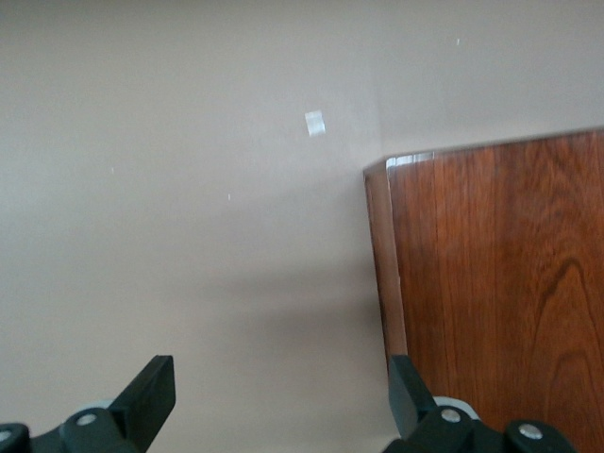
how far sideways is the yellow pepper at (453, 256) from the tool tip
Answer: Not in this picture.
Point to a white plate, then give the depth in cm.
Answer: Not in frame.
